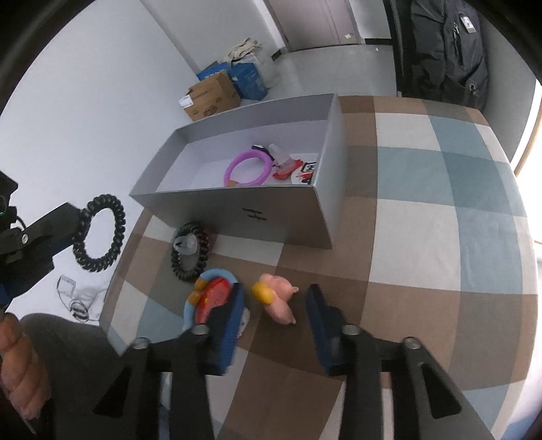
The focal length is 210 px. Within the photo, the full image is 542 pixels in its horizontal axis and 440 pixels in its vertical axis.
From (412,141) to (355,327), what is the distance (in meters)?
0.172

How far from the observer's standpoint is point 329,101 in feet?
0.415

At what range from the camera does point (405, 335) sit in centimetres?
9.1

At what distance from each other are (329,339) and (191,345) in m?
0.052

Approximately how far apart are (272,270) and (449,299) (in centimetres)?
12.0

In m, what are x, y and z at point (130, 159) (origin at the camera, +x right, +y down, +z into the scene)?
(-0.695, -0.361, 0.769)

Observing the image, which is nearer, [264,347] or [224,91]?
[264,347]

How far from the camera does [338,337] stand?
2.85 inches

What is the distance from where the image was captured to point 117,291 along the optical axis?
0.655 ft

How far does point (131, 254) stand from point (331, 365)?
0.258 metres

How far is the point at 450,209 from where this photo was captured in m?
0.110

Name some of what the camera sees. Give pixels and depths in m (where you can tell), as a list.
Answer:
- yellow ring (261, 293)
- coil (102, 234): 0.703 m
- grey box (237, 217): 0.132 m

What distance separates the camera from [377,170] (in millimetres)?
149

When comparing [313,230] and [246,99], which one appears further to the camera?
[246,99]

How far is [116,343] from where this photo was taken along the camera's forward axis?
0.534ft

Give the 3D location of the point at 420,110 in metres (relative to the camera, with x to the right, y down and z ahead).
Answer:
(0.161, -0.140, 0.161)

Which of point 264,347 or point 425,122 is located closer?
point 264,347

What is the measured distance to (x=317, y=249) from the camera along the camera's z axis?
0.138 m
